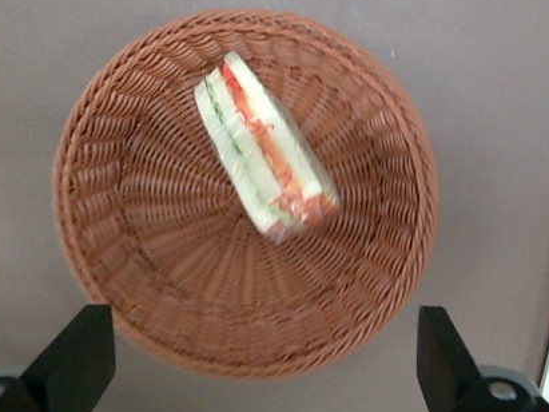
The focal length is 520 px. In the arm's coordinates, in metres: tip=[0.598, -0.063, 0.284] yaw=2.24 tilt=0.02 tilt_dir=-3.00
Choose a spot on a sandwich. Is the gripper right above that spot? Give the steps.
Sandwich: at (265, 161)
Going straight down, the gripper lands at: (284, 196)
Offset right in the picture: about -0.012 m
Offset up in the picture: about 0.019 m
Picture right, in the arm's axes = (cos(yaw), sin(yaw)) = (cos(2.24), sin(2.24)) = (-0.620, 0.784)
Picture up, in the arm's axes = (-sin(yaw), cos(yaw)) = (-0.784, -0.620)
Move = offset right * picture right + offset up * picture up = -0.012 * (-0.620, 0.784) + 0.019 * (-0.784, -0.620) = (-0.007, -0.021) m
Goal = tip + move = (0.598, -0.063) + (-0.007, -0.021) = (0.591, -0.084) m
Distance to move = sqrt((-0.007)^2 + (-0.021)^2) = 0.022 m
Lined up (within 0.02 m)? 0.022 >= 0.02, so no
